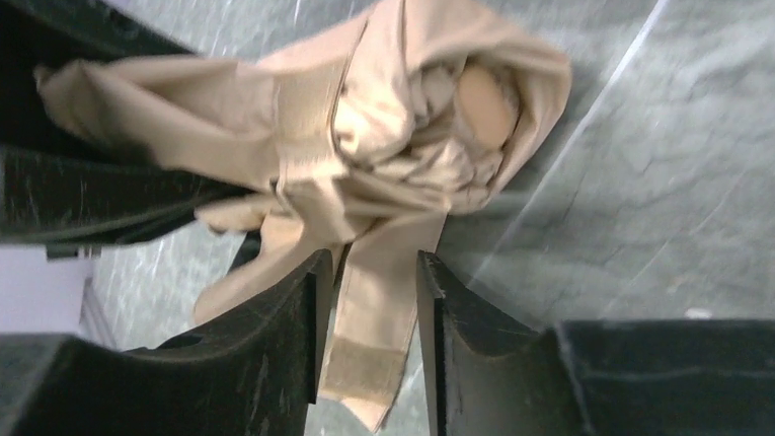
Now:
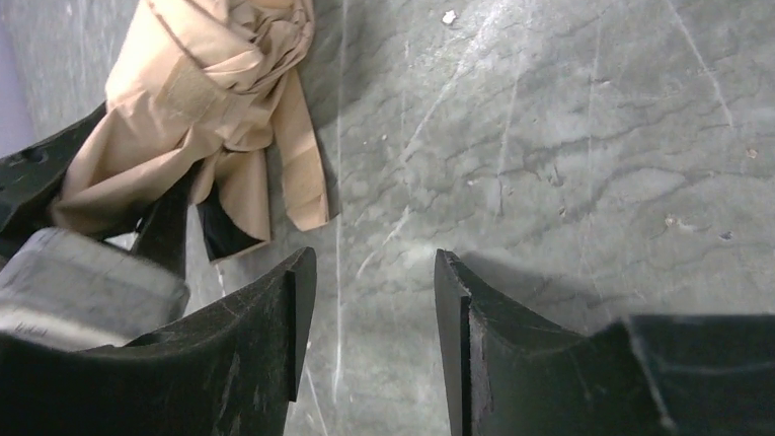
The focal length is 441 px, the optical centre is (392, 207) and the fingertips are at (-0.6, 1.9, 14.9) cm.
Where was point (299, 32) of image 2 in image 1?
[467, 180]
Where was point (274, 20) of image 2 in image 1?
[455, 139]
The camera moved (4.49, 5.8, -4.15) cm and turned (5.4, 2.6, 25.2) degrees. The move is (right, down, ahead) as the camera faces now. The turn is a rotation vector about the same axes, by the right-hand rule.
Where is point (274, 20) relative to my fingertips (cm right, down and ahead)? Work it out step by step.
Match in image 1: (455, 139)
Lens distortion: small
Without the rotation = (455, 139) rotated by (-5.4, -2.6, -25.2) degrees = (409, 164)
Disparity in y = 164 - 20 = 144 px
Pixels from centre = 164 - 207 = -43 px
Depth = (focal length * move down - pixels from centre * move ahead) / disparity = (441 * 5.8 - (-43) * (-4.15)) / 144 = (2557.8 - 178.45) / 144 = 2379.35 / 144 = 16.5 cm
Right of the camera = (x - centre x) * depth / focal length = (274 - 392) * 16.5 / 441 = -4.4 cm
Down from the camera = (y - centre y) * depth / focal length = (20 - 207) * 16.5 / 441 = -7.0 cm
Offset = (right, down, depth) - fingertips = (-4.4, -7.0, 16.5) - (-0.6, 1.9, 14.9) = (-3.8, -8.9, 1.6) cm
Would the fingertips close on that exact spot? no
